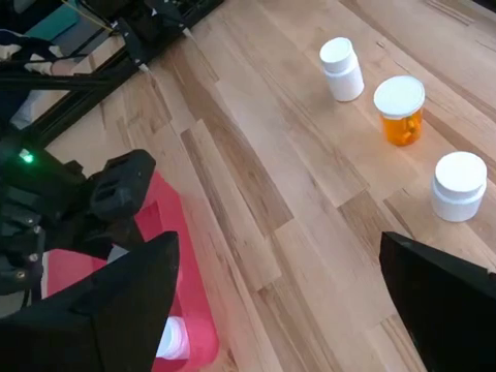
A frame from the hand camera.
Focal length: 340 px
State the up/down offset of the white cap @ <399, 96> from the gripper's pointing line in the gripper's own frame.
A: 2.4 cm down B: 2.4 cm up
=> B
State the up/down offset of the white bottle @ <340, 61> from the gripper's pointing line in the gripper's own frame.
A: 5.5 cm up B: 5.5 cm down
=> A
Which way is the white cap @ <399, 96> from the fingertips, left or right, and how far?
A: 12.8 cm to the left B: 12.8 cm to the right
=> B
